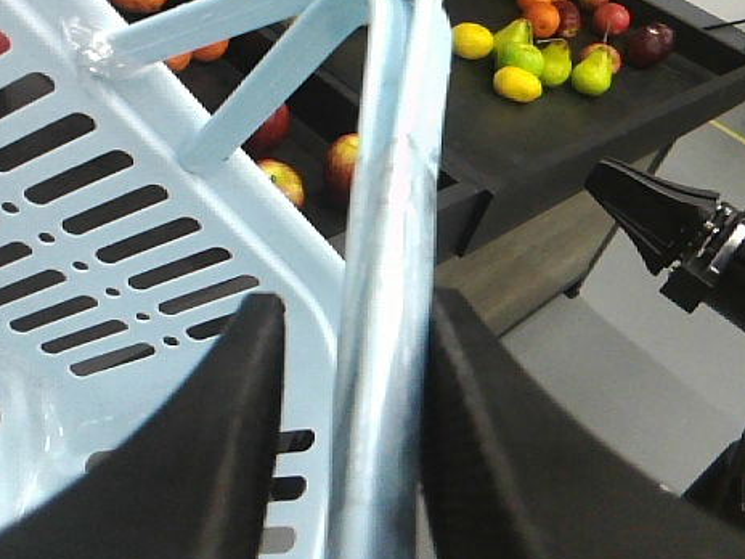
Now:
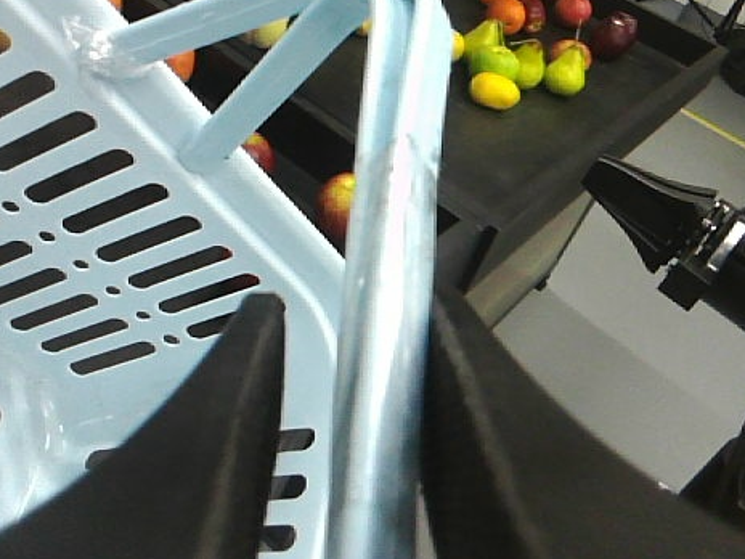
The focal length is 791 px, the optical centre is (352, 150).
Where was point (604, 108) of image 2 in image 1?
[629, 110]
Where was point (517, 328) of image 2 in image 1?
[541, 332]
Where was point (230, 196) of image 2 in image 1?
moved
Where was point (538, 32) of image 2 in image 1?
[572, 37]
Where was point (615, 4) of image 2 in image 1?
[654, 15]
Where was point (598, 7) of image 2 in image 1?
[636, 18]
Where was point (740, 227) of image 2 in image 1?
moved
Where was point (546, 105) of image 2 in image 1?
[571, 102]
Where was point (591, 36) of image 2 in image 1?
[626, 44]
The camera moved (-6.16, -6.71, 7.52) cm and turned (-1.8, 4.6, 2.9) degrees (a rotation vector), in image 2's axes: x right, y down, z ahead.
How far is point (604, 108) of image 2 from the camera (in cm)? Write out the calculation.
Match in image 1: (629, 110)
Lens distortion: small
With the camera's turn undone = (629, 110) rotated by (1.8, -4.6, -2.9) degrees = (557, 74)
Parallax in x = 557 − 604 = -47 px
Pixels from centre = 557 − 352 = 205 px
Depth = (focal length × move right − pixels from centre × move ahead) / parallax = (791 × (-6.16) − 205 × 7.52) / (-47) = (-4872.56 − 1541.6) / (-47) = -6414.16 / (-47) = 136.5 cm
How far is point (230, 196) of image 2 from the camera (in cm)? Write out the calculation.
Match in image 1: it moved, so can't triangulate
Depth by eye ≈ 26.0 cm
